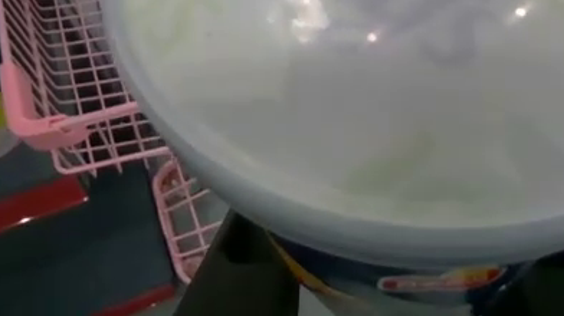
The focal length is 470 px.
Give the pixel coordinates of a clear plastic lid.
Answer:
(438,69)

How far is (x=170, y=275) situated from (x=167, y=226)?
0.097 metres

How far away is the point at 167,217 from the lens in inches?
39.81

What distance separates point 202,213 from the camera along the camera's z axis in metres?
1.050

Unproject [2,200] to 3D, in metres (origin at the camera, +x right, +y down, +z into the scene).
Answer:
(-0.331, 0.050, 0.620)

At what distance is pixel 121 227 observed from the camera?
1005 mm

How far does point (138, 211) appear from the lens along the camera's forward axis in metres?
1.016

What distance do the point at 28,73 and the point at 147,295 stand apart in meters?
0.603

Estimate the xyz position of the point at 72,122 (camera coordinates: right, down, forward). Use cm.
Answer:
(-16.6, -2.9, 40.7)

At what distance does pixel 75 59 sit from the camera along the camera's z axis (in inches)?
22.81

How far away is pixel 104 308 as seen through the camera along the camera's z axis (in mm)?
951

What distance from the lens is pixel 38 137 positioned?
403 mm

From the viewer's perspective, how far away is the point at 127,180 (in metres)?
1.043

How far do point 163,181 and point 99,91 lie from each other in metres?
0.503
